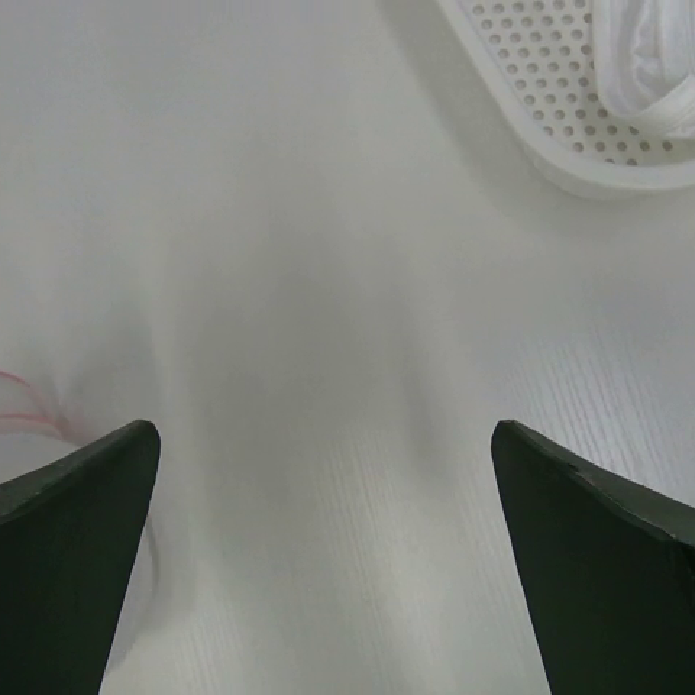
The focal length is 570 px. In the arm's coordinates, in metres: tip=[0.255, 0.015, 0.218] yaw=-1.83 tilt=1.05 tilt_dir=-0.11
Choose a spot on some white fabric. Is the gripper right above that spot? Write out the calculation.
White fabric: pixel (689, 57)
Where the gripper would land: (411, 436)
Gap right in the image ≈ 0.161 m
Gap up in the image ≈ 0.208 m
Image right, in the arm's axes = (cos(yaw), sin(yaw)) = (cos(-1.83), sin(-1.83)) = (-0.256, -0.967)
Image up, in the arm's axes = (-sin(yaw), cos(yaw)) = (0.967, -0.256)
Move = gap right × image right + gap up × image up = 0.161 × (-0.256, -0.967) + 0.208 × (0.967, -0.256) = (0.160, -0.209) m
New position = tip + move = (0.255, 0.015) + (0.160, -0.209) = (0.415, -0.194) m
Length of the move = √(0.160² + (-0.209)²) = 0.263 m
Lined up (within 0.02 m)? 0.263 ≥ 0.02, so no
